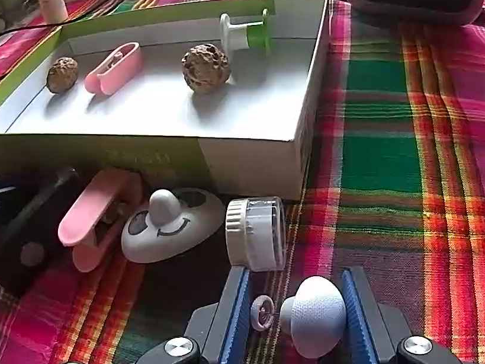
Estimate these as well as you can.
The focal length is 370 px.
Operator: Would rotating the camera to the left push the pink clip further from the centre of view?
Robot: no
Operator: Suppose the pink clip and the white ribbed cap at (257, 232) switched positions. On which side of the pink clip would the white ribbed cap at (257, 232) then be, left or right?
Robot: left
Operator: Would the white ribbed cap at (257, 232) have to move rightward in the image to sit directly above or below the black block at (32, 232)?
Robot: no
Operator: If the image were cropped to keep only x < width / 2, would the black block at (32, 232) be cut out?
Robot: no
